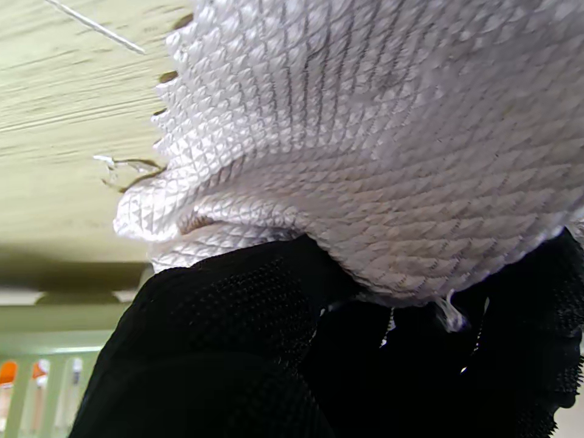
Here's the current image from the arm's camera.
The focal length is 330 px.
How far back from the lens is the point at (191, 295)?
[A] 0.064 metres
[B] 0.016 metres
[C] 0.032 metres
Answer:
[A]
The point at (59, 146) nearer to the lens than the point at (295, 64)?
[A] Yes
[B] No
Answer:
[B]
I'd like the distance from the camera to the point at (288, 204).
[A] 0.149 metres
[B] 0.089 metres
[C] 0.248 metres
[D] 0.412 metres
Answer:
[B]
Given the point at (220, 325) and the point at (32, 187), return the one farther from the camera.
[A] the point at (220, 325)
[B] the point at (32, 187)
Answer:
[B]
